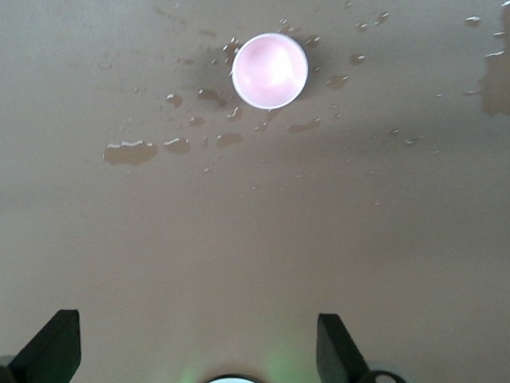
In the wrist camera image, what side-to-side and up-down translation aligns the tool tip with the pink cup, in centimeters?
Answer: 5.9 cm right / 16.1 cm up.
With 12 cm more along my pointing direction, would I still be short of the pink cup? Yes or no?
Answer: Yes.
